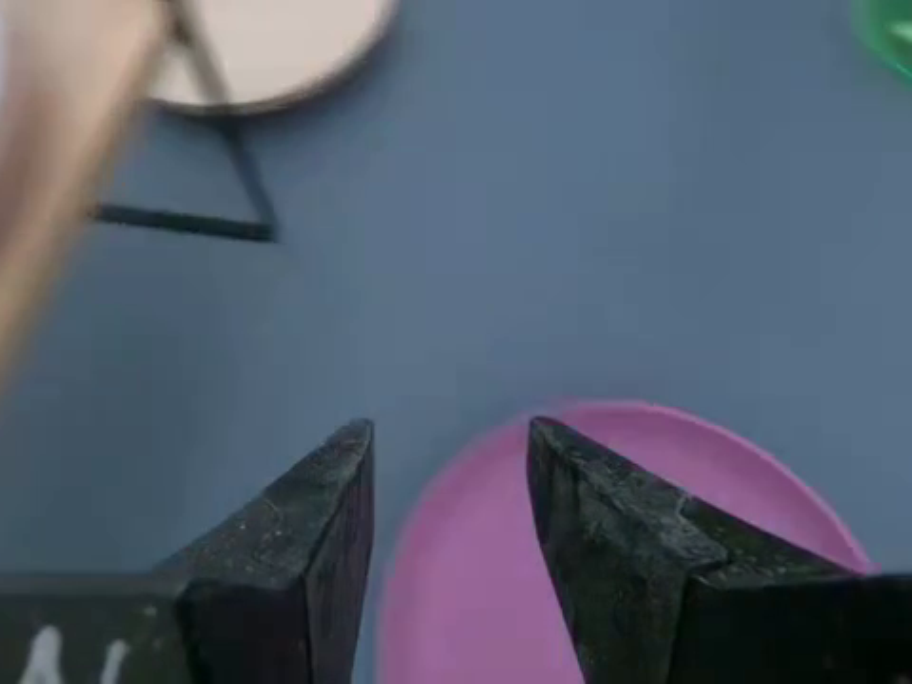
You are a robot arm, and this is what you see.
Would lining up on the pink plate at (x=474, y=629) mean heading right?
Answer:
yes
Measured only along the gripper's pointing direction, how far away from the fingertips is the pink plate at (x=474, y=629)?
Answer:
10.5 cm
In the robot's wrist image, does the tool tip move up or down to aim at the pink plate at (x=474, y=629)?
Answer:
down
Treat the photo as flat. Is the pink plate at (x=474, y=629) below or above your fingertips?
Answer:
below
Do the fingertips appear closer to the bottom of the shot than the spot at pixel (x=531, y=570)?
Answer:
no
